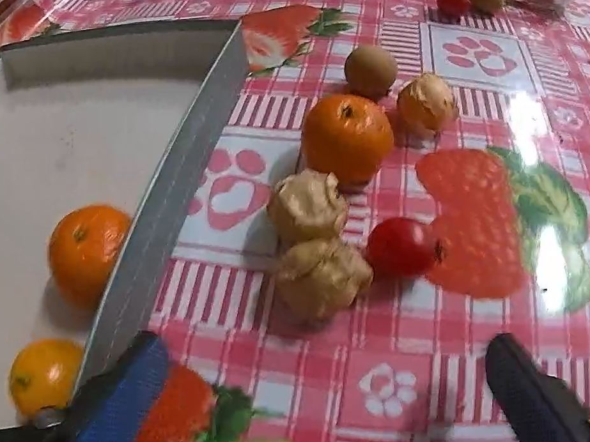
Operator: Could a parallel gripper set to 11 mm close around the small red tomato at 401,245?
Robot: no
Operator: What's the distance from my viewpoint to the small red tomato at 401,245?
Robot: 131 mm
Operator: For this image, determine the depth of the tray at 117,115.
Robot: 192 mm
